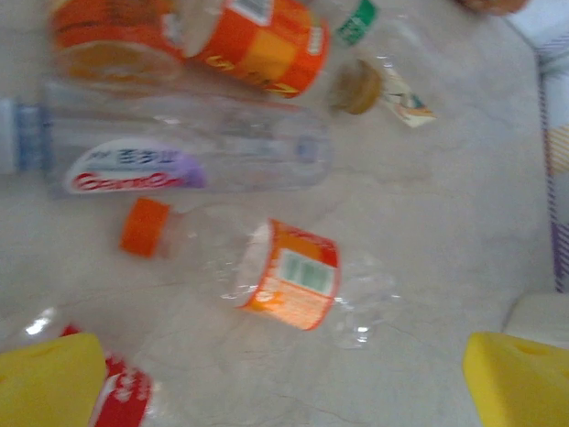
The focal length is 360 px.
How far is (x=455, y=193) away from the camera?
1.327 ft

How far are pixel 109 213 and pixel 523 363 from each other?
19.1 centimetres

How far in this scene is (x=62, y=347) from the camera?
0.257ft

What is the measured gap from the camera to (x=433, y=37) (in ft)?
1.40

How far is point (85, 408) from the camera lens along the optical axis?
3.32 inches

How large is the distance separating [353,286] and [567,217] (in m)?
0.52

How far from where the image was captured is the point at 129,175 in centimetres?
15.8

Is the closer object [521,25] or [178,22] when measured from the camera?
[178,22]

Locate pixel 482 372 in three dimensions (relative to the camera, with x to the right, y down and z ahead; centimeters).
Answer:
(4.8, 3.8, 8.6)

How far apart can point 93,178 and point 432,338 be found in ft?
1.06

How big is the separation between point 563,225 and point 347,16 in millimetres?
557

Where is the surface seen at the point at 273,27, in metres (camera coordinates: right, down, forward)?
(-0.006, -0.105, 0.204)

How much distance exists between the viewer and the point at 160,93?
174 mm

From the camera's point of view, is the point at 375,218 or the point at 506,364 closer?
the point at 506,364

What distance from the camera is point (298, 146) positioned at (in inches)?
8.56

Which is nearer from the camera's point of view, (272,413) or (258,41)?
(258,41)

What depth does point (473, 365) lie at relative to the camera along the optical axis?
90 millimetres
